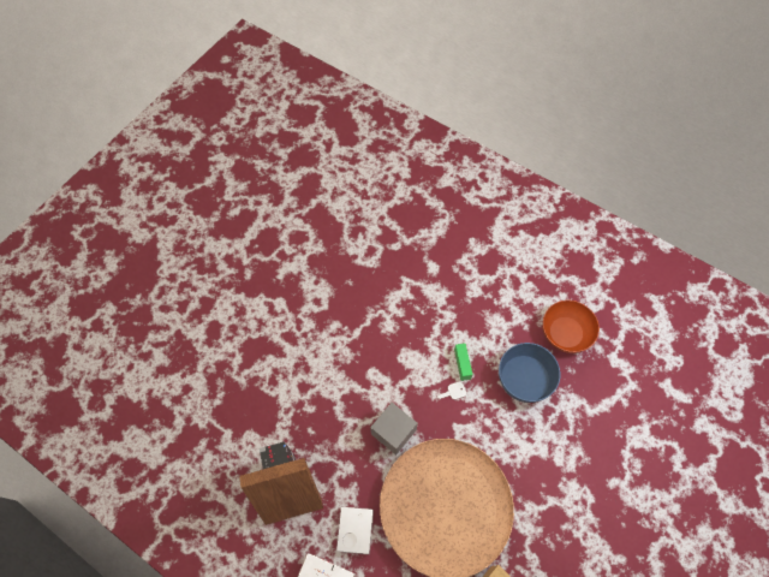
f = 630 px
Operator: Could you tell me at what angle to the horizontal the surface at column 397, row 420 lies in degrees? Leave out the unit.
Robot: 0
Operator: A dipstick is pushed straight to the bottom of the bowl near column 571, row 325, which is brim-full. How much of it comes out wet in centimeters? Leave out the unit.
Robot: 3.3
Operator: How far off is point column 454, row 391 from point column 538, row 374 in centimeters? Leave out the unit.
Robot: 15.5
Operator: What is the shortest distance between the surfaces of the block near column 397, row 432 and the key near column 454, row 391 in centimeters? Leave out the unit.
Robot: 6.9
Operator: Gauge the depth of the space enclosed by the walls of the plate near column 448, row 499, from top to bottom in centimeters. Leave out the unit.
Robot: 2.0
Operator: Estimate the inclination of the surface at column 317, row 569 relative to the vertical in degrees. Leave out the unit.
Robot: 90
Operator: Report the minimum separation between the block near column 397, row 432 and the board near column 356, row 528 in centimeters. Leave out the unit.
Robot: 9.7
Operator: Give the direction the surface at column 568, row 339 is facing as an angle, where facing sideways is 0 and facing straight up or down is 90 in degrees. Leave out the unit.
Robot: 90
